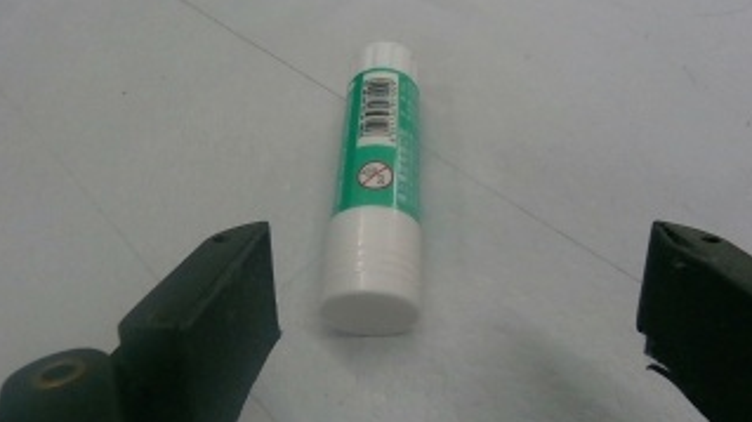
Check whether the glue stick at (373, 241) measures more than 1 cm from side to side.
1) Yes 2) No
1)
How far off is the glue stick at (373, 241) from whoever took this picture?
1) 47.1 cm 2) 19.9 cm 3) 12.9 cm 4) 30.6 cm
3)
